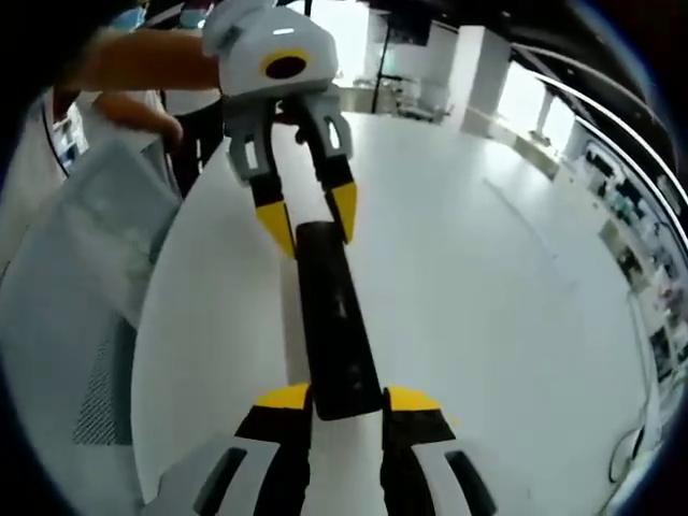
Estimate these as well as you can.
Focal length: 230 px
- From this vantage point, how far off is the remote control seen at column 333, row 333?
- ~11.9 centimetres
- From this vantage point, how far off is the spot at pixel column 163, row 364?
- ~13.2 centimetres
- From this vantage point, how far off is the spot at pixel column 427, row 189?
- ~31.8 centimetres
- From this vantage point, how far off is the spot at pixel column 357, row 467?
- ~11.0 centimetres
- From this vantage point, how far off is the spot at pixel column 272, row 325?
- ~16.9 centimetres
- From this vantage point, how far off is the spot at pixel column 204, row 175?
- ~30.6 centimetres
